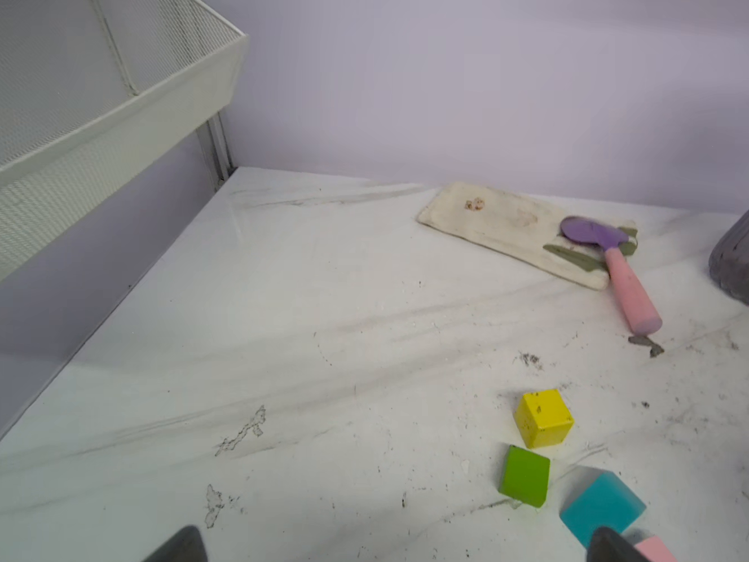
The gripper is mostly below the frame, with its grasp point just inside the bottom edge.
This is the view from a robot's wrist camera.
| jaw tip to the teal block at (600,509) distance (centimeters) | 21.1 |
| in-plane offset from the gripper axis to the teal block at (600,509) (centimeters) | right: 13.3; down: 12.0 |
